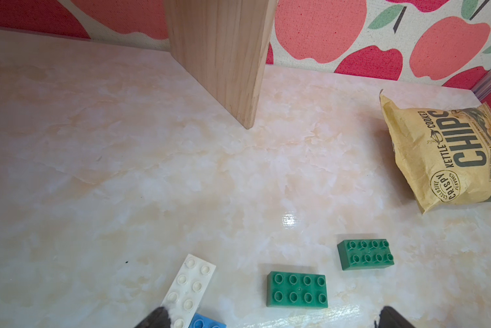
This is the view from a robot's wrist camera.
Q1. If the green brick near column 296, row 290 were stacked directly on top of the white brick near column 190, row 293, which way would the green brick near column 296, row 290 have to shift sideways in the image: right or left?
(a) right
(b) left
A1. (b) left

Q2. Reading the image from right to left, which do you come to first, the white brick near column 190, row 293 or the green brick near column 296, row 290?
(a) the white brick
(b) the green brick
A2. (b) the green brick

